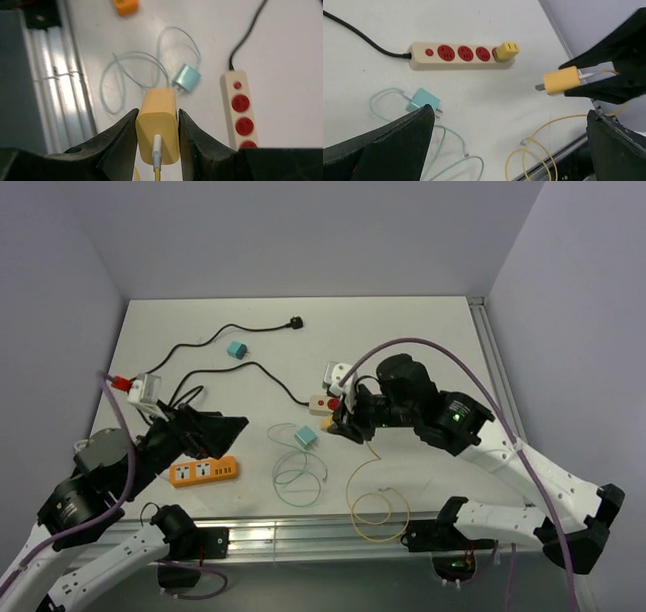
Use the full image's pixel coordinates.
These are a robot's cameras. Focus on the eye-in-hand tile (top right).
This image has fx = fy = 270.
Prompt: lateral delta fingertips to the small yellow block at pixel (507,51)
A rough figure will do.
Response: Left by 3 cm.

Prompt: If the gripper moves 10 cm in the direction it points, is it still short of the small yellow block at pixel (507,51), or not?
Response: Yes.

